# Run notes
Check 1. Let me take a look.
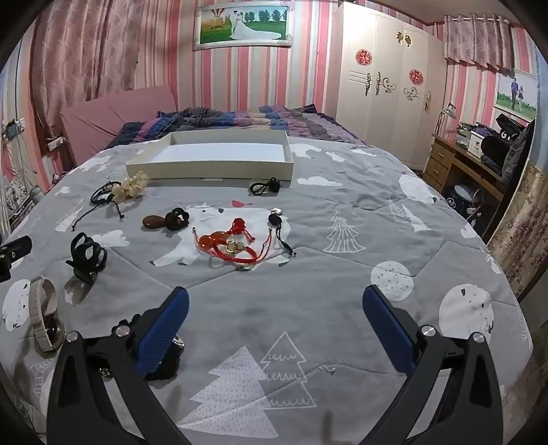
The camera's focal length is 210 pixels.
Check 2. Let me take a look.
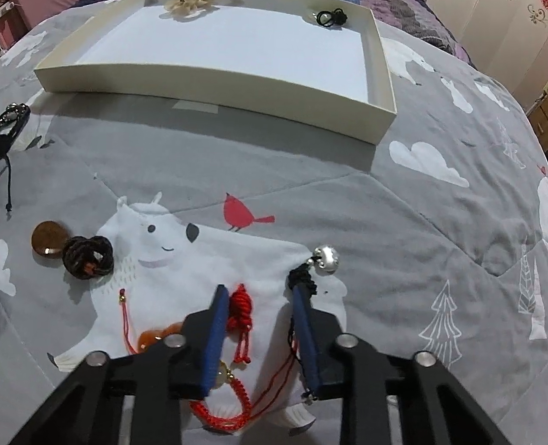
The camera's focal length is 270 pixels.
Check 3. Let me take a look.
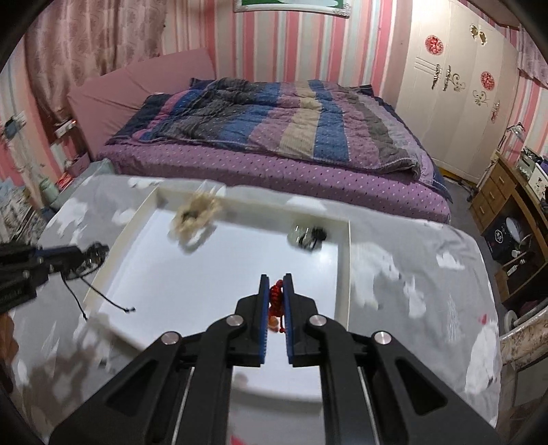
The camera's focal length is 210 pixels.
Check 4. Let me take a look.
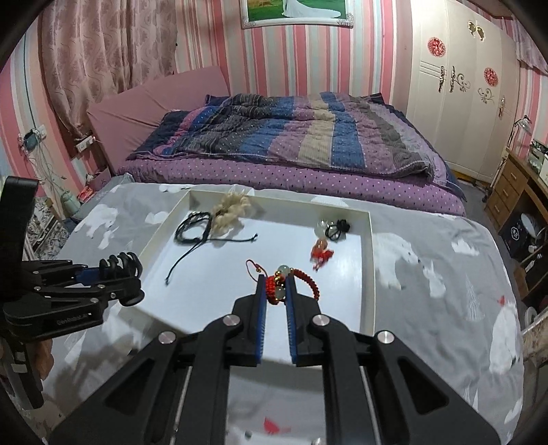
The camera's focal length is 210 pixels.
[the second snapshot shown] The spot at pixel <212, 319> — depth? 0.089 m
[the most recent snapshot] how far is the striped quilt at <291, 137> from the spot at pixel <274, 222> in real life 0.914 m
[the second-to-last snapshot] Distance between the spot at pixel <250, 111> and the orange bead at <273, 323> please 1.357 m
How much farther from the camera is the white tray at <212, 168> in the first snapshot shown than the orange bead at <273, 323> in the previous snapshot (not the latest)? 0.221 m
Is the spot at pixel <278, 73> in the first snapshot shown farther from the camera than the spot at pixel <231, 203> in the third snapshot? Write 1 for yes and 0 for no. 1
